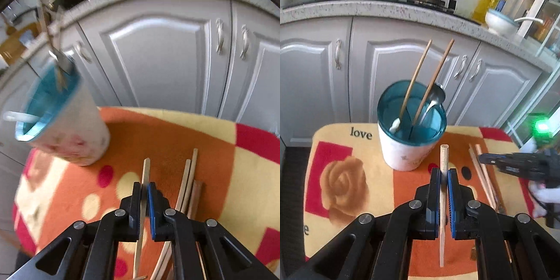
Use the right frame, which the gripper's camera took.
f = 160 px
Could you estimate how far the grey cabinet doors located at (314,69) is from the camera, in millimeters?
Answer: 438 millimeters
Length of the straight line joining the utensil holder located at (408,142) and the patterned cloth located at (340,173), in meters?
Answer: 0.169 meters
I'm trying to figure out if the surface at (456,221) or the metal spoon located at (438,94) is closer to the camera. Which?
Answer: The surface at (456,221)
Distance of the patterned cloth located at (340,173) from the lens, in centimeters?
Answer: 29.4 centimeters
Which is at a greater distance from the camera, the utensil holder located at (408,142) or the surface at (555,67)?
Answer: The surface at (555,67)
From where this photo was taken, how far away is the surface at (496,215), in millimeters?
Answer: 66 millimeters
